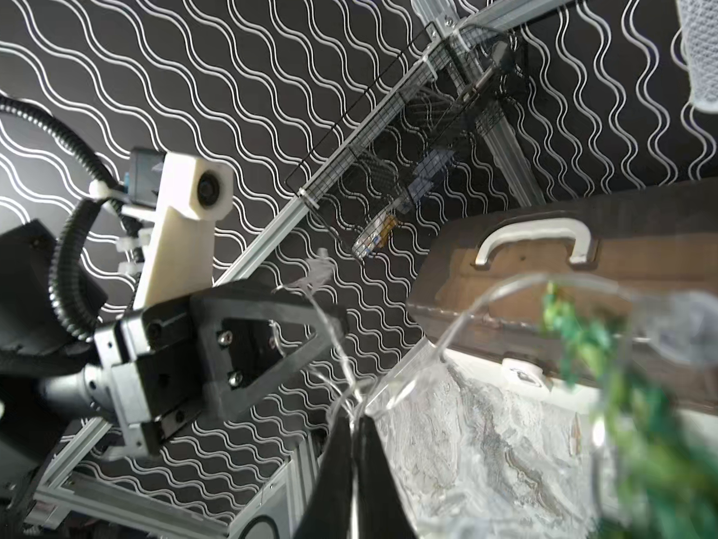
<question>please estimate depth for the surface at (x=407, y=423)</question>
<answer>22.9 in</answer>
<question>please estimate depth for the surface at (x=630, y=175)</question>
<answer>18.1 in</answer>
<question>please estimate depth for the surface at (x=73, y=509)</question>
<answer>22.5 in</answer>
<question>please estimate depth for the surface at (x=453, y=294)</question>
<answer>15.6 in</answer>
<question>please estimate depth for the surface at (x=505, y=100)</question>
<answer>21.9 in</answer>
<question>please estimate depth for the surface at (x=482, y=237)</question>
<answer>16.6 in</answer>
